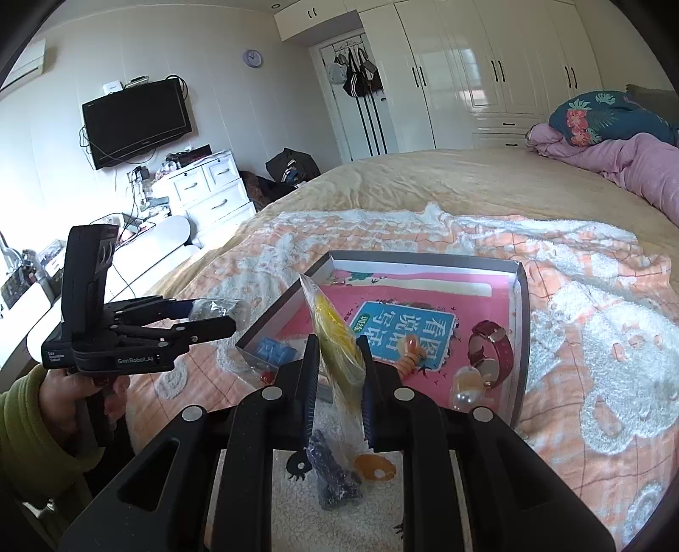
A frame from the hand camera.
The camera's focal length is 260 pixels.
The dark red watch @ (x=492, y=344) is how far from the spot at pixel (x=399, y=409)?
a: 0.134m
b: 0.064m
a
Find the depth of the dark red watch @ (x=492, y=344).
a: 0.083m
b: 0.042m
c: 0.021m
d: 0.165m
d
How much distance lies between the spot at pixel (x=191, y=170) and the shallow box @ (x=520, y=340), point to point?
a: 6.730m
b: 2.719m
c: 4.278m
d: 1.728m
d
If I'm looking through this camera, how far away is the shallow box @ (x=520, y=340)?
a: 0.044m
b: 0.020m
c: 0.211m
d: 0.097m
c
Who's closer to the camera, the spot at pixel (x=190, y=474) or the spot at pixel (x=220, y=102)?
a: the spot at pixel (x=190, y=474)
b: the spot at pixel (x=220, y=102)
a
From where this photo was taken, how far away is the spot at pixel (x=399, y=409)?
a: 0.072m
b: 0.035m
a
